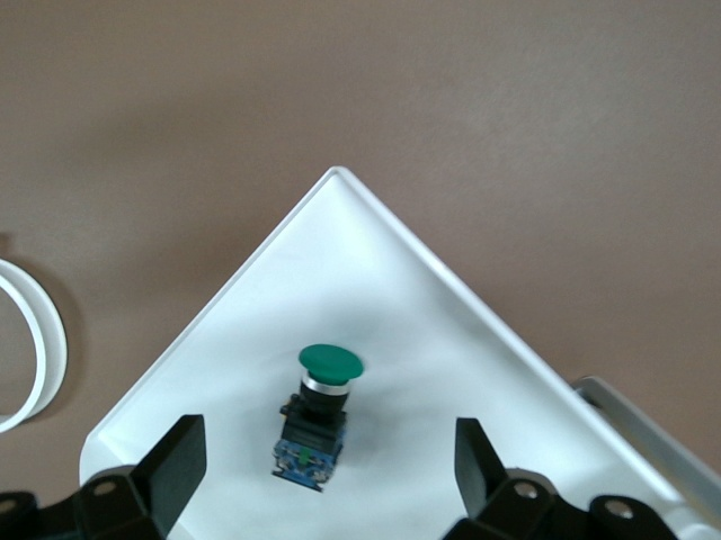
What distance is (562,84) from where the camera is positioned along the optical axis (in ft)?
0.996

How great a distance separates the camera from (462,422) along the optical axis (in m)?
0.139

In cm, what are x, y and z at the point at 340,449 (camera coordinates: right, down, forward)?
(-1.4, 10.9, 26.7)

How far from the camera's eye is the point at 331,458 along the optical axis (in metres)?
0.252

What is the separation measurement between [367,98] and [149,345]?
0.271 metres

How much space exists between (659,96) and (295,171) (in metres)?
0.262

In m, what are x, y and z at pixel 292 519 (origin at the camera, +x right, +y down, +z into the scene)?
(-0.049, 0.172, 0.300)

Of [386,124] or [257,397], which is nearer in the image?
[257,397]

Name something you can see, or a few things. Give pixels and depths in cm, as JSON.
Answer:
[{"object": "button", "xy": [318, 422], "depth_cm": 25.3}]

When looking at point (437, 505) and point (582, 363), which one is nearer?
point (437, 505)

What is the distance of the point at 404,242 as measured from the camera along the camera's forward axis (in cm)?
26.0

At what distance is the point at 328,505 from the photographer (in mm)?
293

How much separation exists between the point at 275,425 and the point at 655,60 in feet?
1.173

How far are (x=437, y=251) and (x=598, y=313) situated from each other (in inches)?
4.96

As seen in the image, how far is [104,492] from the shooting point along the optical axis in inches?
4.10

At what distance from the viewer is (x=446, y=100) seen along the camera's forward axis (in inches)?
12.41

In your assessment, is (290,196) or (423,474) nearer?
(423,474)

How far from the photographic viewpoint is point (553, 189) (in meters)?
0.312
